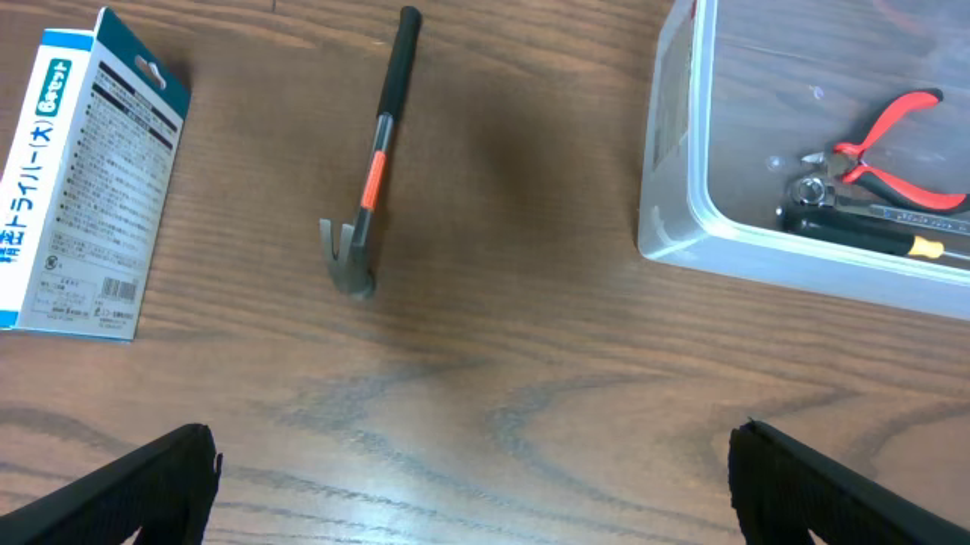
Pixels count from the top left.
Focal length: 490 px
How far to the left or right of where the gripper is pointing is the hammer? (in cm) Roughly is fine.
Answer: 7 centimetres to the left.
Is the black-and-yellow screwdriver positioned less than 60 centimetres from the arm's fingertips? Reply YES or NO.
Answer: YES.
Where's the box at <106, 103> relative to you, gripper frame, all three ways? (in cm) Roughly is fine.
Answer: 18 centimetres to the left, 4 centimetres up, 17 centimetres forward.
